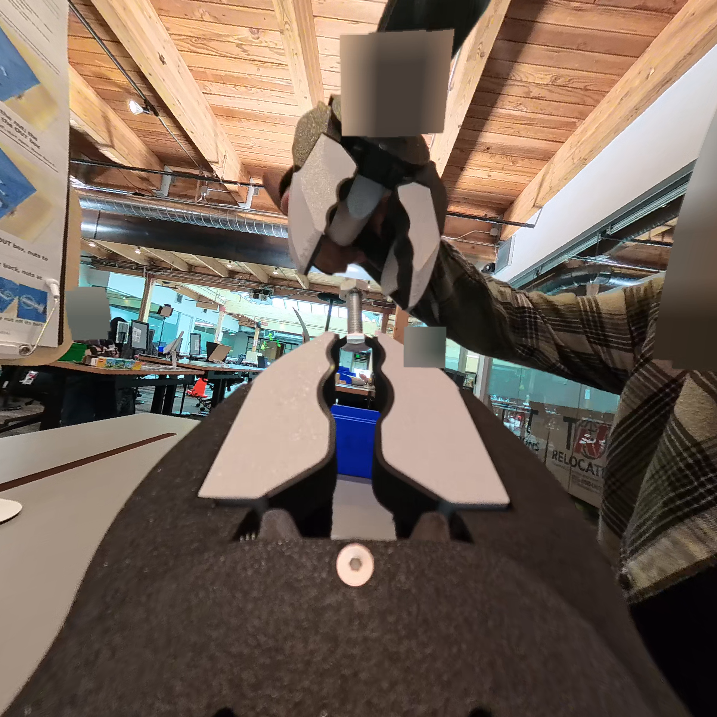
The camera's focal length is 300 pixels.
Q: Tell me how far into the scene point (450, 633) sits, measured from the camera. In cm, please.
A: 4.3 centimetres
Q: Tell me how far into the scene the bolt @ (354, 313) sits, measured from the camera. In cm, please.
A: 14.1 centimetres
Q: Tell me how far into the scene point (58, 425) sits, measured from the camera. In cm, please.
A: 200.0 centimetres
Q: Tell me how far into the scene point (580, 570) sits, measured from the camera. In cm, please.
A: 5.3 centimetres
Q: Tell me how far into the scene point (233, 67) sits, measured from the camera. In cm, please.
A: 263.3 centimetres
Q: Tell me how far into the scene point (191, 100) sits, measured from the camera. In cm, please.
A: 282.6 centimetres
